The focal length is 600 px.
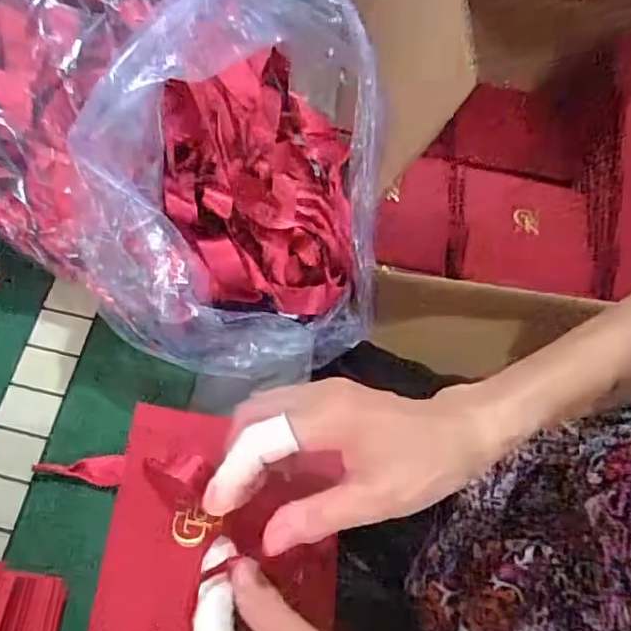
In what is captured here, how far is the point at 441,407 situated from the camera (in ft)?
1.096

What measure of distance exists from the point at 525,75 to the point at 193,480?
0.660m

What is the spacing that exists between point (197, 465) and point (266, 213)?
0.184m

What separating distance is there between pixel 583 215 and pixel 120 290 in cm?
53.5

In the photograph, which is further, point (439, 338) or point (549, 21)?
point (549, 21)

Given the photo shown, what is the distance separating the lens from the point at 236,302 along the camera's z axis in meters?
0.418

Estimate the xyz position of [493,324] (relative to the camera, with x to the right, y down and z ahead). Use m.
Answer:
(0.147, 0.010, 0.552)

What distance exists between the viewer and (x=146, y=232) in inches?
13.94

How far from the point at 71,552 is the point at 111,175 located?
227 mm

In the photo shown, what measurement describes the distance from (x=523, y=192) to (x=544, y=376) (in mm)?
413

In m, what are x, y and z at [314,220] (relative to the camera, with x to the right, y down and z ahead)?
(-0.004, -0.069, 0.456)

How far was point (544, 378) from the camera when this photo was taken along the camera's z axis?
352 mm

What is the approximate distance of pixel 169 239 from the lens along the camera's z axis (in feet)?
1.159

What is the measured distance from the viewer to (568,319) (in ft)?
1.799

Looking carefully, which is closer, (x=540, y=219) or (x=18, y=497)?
(x=18, y=497)

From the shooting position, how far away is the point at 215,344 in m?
0.403

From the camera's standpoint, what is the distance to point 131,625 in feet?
1.047

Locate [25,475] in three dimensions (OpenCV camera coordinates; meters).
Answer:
(-0.189, 0.104, 0.363)

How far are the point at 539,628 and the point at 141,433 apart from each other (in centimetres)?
28.4

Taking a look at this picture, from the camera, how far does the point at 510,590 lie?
1.400 feet

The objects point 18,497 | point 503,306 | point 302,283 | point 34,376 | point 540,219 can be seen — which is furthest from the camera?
point 540,219

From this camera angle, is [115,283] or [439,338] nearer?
[115,283]

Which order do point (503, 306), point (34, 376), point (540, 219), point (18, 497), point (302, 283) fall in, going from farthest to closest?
1. point (540, 219)
2. point (503, 306)
3. point (302, 283)
4. point (34, 376)
5. point (18, 497)
